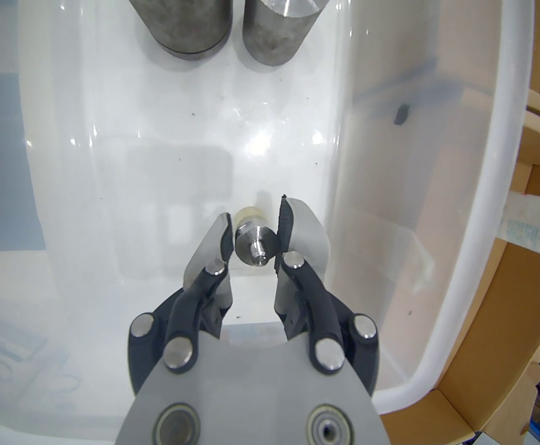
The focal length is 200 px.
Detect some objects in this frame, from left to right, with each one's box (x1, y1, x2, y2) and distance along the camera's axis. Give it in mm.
white plastic bin: [0, 0, 533, 440]; 97 mm
gray metal cylinder: [130, 0, 232, 60]; 94 mm
gray metal cylinder: [235, 215, 279, 267]; 108 mm
gray metal cylinder: [243, 0, 328, 66]; 93 mm

